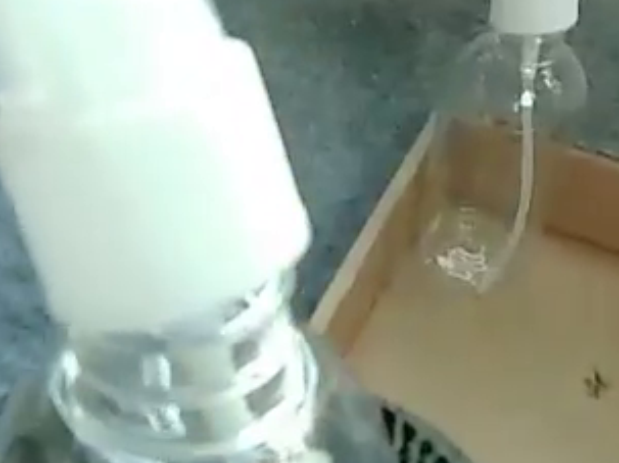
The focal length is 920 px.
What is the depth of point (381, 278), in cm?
32.3
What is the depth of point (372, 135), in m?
0.38
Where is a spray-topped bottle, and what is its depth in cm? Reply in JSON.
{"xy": [517, 80], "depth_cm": 27.5}
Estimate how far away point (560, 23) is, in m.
0.25
